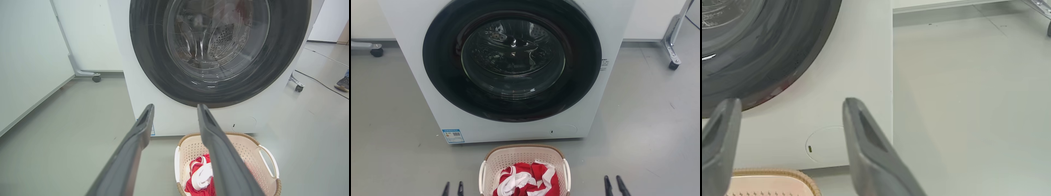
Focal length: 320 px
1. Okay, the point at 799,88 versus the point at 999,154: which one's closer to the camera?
the point at 799,88
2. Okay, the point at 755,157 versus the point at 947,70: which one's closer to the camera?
the point at 755,157
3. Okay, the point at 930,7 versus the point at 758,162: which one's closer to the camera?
the point at 758,162
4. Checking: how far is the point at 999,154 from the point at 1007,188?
8.4 cm
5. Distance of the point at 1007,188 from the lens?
60.4 cm
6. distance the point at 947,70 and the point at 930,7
30.3 cm
